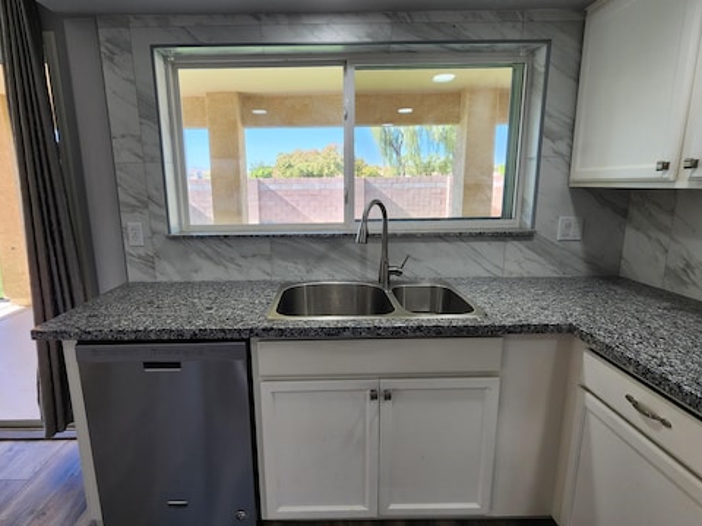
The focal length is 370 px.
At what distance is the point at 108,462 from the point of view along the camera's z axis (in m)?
1.32

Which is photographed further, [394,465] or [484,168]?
[484,168]

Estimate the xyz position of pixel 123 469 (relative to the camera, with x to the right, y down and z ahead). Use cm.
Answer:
(-87, 79, 133)

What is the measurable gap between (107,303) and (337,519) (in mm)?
1314

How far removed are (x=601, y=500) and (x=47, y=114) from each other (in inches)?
103

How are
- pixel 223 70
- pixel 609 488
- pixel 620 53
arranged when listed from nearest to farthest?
1. pixel 609 488
2. pixel 620 53
3. pixel 223 70

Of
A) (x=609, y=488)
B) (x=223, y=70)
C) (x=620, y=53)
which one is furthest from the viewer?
(x=223, y=70)

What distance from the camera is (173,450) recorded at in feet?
4.35

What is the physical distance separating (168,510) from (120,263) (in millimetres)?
1168

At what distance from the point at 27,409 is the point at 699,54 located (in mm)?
3535

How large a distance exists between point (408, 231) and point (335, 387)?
0.93m

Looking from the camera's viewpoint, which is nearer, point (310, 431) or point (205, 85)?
point (310, 431)

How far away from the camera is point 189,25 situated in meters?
1.62

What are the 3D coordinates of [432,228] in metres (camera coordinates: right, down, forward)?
(0.41, -0.18, 1.96)

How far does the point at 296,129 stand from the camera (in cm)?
187

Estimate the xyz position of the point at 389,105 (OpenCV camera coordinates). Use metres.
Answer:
(0.19, -0.80, 1.89)

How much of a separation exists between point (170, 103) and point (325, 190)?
890 millimetres

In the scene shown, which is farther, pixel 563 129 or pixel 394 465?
pixel 563 129

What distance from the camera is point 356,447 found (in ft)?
4.58

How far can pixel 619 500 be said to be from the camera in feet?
3.86

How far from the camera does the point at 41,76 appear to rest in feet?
5.03

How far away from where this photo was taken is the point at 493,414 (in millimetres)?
1403

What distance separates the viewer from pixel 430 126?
192cm
